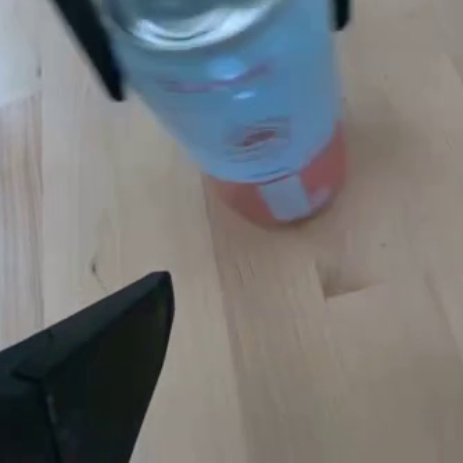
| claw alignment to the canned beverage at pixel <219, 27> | 2.7 cm to the left, 5.9 cm up |
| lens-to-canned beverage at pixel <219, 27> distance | 11.0 cm |
